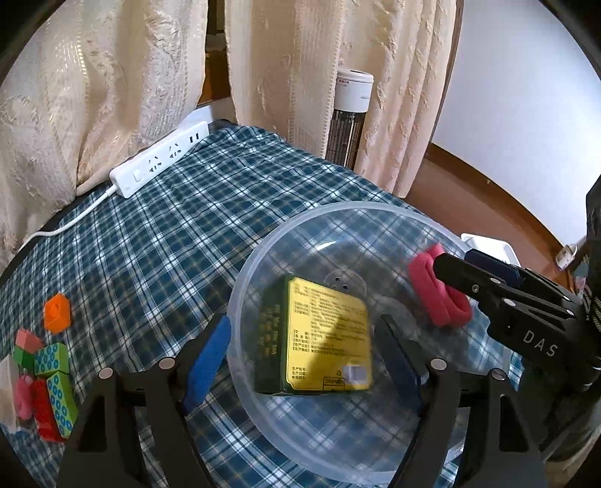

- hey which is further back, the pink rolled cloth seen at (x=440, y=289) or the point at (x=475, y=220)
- the point at (x=475, y=220)
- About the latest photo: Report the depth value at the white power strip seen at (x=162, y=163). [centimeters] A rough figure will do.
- 29 centimetres
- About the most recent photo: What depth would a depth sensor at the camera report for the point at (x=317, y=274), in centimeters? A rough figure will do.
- 20 centimetres
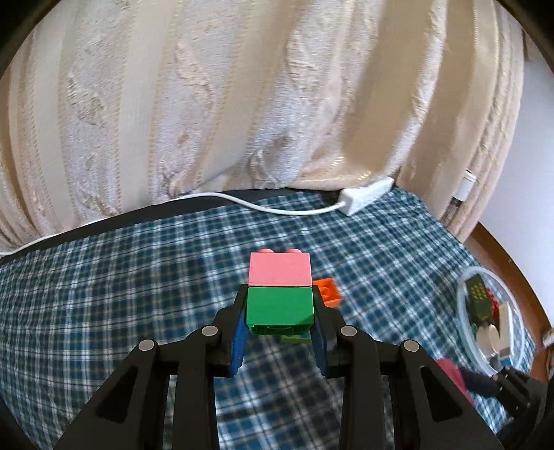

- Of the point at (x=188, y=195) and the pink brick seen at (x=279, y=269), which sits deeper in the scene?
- the point at (x=188, y=195)
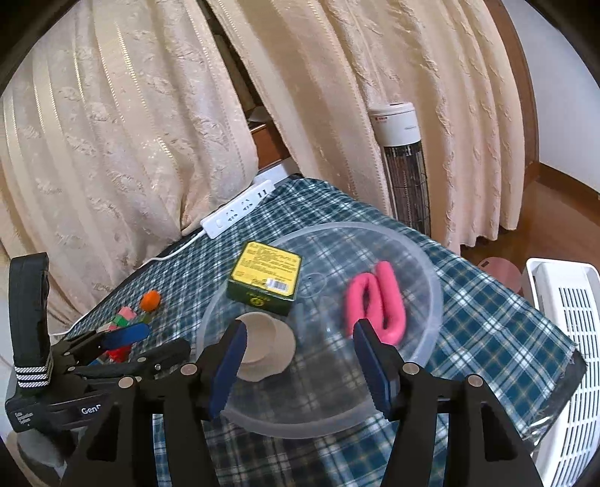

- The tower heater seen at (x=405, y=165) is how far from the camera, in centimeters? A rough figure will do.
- 51 centimetres
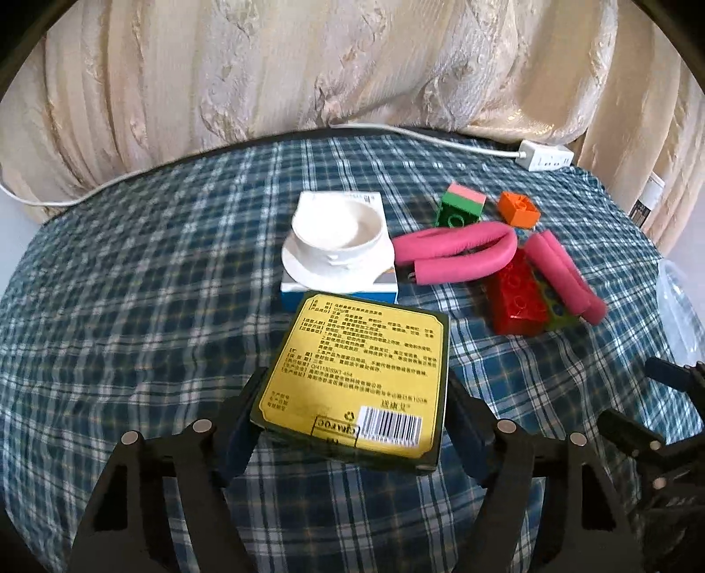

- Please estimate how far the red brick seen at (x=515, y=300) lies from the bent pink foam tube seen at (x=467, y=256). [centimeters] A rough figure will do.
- 4 centimetres
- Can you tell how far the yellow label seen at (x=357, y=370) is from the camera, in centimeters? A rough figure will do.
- 9 centimetres
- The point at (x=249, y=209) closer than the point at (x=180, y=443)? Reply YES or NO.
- NO
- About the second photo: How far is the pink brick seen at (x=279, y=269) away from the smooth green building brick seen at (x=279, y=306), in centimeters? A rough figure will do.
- 2 centimetres
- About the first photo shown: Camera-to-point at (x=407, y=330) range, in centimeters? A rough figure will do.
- 17 centimetres
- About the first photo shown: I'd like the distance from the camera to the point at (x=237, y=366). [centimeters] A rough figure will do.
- 12 centimetres
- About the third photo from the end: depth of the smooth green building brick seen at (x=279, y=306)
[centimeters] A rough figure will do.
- 9 centimetres
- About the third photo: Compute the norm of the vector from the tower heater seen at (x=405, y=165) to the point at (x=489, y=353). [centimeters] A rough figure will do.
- 52 centimetres
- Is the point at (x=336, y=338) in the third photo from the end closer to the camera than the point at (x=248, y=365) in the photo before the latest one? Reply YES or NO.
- YES
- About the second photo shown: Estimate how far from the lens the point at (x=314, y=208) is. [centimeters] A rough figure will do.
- 39 centimetres
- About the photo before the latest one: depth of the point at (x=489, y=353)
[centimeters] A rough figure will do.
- 12 centimetres
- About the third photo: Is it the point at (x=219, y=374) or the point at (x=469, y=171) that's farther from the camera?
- the point at (x=469, y=171)
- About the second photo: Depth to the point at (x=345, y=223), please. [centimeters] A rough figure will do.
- 37 centimetres
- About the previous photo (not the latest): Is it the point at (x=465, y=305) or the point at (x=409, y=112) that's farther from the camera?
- the point at (x=409, y=112)
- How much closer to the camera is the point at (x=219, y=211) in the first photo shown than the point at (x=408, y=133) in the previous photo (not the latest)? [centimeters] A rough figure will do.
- 19 centimetres
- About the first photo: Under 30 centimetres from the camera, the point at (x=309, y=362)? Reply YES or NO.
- YES
